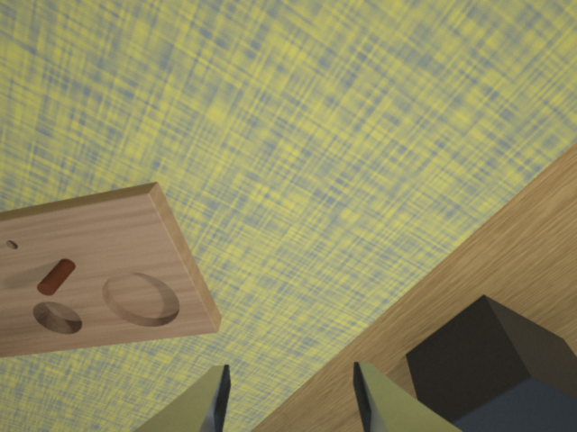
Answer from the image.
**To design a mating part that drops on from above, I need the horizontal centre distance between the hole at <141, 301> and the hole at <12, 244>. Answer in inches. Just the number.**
3.1

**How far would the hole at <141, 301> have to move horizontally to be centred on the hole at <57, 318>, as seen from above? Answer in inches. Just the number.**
2.5

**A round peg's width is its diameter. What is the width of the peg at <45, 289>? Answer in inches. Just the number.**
0.4

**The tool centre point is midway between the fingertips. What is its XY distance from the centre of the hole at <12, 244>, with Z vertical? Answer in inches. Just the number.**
6.5

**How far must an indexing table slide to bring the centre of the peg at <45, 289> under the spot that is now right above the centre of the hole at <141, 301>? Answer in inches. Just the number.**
1.9

